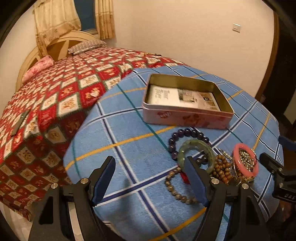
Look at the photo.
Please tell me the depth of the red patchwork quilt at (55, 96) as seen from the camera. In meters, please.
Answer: approximately 0.322 meters
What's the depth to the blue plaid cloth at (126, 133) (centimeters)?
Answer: approximately 20.2 centimeters
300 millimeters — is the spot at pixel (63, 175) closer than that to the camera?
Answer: no
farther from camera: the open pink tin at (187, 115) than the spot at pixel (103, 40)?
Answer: no
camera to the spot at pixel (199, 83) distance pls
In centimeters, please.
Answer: approximately 29.5 centimeters
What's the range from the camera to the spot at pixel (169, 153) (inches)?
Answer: approximately 7.2 inches
